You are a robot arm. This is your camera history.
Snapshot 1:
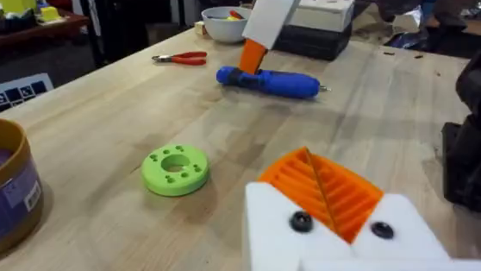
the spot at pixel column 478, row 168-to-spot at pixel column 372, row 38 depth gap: 1127 millimetres
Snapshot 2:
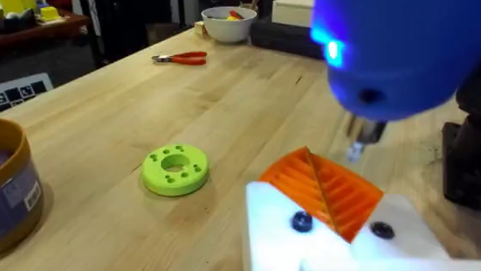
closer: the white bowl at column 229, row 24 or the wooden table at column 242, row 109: the wooden table
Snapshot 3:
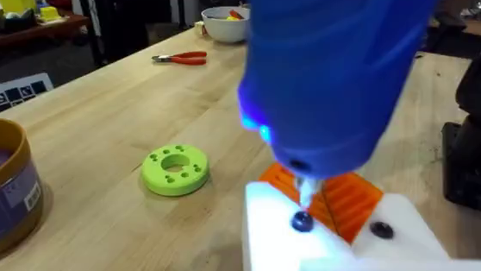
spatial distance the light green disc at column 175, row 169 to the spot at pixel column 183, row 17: 3023 millimetres
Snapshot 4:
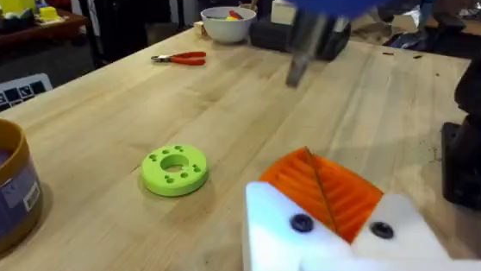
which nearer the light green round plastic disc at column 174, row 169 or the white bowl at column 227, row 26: the light green round plastic disc
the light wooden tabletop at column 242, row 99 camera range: 615 millimetres
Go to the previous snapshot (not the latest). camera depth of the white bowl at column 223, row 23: 818 millimetres
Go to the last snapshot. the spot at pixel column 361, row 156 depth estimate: 473 millimetres
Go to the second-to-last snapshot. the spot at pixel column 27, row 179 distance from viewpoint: 317 millimetres
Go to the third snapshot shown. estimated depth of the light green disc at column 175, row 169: 430 millimetres
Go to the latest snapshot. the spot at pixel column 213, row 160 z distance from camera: 457 millimetres
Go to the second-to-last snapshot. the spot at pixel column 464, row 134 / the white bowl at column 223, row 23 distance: 594 millimetres
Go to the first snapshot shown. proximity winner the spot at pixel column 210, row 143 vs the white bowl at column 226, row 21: the spot at pixel column 210, row 143
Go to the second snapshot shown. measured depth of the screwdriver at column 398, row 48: 70 millimetres
